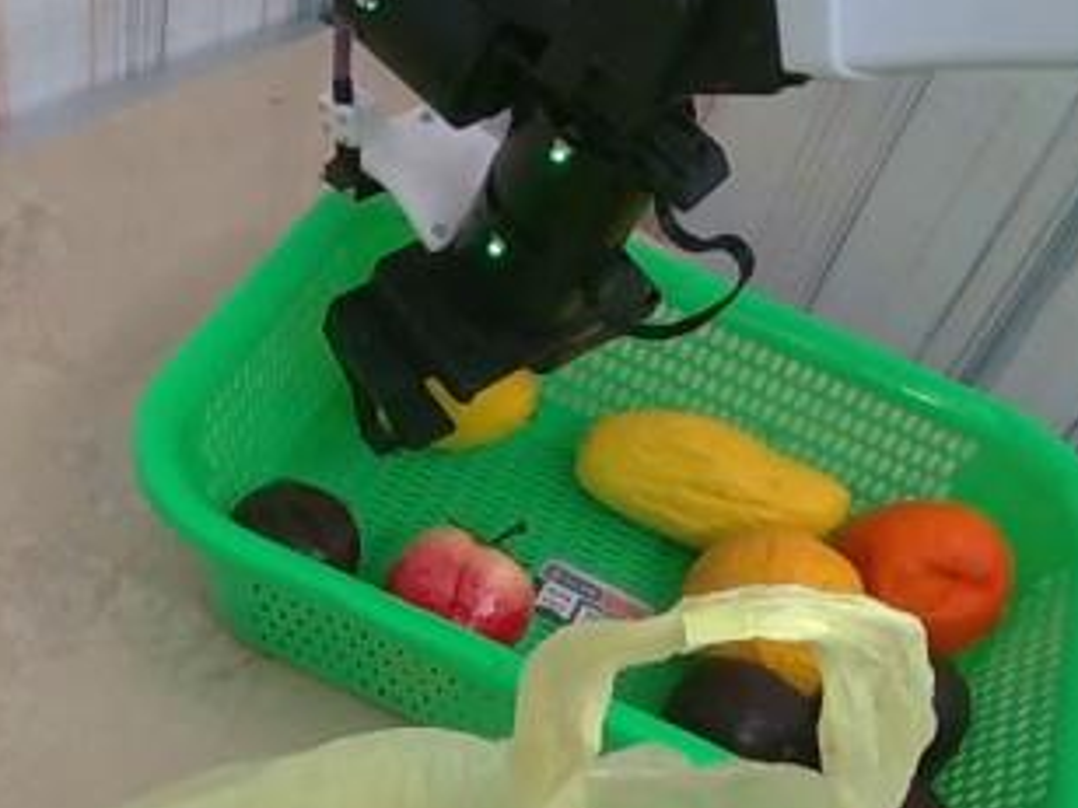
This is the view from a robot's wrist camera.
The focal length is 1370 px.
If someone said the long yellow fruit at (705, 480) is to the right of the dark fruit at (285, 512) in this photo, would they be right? yes
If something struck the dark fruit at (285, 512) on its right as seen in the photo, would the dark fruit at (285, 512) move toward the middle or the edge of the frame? the edge
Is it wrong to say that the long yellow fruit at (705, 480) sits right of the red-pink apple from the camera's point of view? no
